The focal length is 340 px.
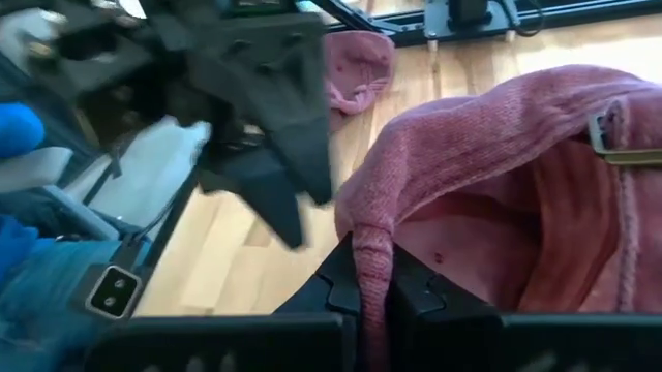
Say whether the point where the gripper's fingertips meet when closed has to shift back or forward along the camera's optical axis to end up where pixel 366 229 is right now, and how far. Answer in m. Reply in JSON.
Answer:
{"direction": "back", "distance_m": 0.021}

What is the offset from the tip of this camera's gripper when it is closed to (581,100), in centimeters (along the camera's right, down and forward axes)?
(8.0, -5.0, 1.3)

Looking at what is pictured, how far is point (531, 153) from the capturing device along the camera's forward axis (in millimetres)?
116

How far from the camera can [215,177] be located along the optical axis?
0.20 m

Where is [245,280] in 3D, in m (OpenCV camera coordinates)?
(-0.092, 0.095, 0.342)

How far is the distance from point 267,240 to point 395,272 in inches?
11.98

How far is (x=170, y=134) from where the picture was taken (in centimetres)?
209.8

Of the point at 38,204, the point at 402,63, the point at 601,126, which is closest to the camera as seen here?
the point at 601,126

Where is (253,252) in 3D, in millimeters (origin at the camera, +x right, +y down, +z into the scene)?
(-88, 70, 360)

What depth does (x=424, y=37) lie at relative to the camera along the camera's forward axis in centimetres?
49.6

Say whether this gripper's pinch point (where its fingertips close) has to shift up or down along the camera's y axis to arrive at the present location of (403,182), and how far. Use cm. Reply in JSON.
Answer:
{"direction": "up", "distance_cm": 2.0}

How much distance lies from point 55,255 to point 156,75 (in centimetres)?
70.2

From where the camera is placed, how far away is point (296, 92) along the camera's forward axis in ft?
0.48

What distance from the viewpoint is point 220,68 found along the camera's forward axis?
0.441 ft

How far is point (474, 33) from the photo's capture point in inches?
18.60

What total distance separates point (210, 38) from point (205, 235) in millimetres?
304

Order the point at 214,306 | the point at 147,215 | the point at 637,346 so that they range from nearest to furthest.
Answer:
the point at 637,346 < the point at 214,306 < the point at 147,215

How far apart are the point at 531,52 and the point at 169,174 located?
1.84m

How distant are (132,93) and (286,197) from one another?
0.311 ft

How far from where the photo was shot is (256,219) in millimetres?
386

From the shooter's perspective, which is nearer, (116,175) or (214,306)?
(214,306)

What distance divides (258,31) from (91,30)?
0.08 metres

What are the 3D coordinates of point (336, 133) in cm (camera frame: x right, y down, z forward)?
(0.1, -7.1, 44.2)

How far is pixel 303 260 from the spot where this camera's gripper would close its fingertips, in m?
0.24

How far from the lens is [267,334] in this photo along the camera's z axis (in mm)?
35

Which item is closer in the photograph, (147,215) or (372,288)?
(372,288)
